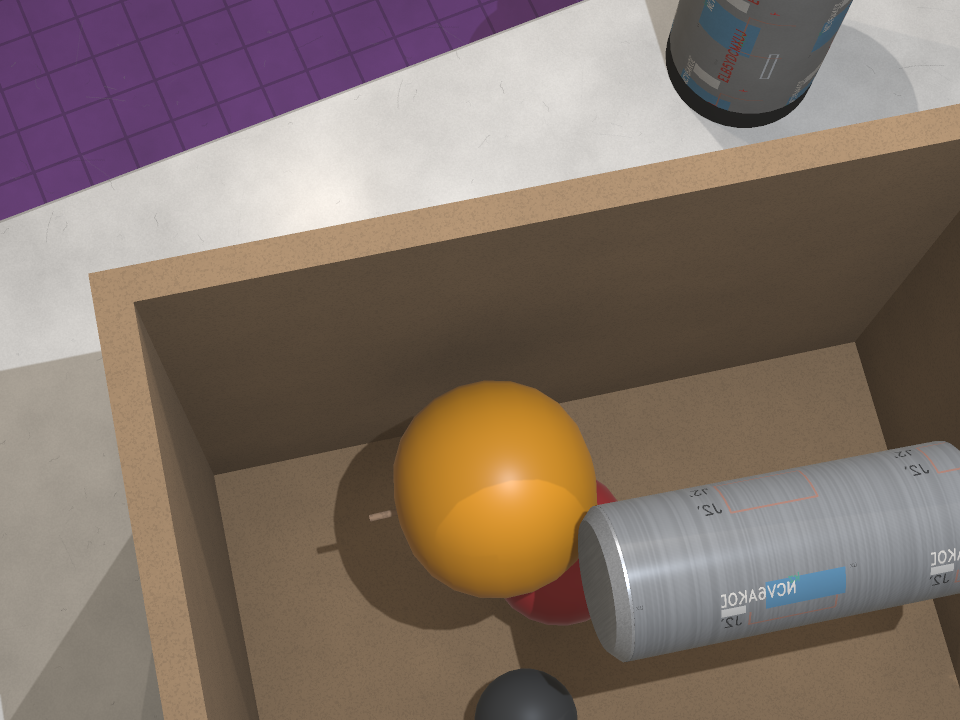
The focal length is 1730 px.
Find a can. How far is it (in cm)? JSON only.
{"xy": [772, 550], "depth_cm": 56.4}
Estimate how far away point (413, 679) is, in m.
0.690
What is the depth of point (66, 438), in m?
0.717
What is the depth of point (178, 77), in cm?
143.6
